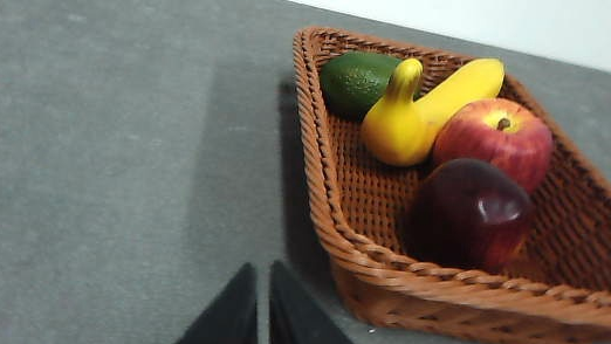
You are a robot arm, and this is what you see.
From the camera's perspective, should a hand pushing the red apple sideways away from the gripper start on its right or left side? left
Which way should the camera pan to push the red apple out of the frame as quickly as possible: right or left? left
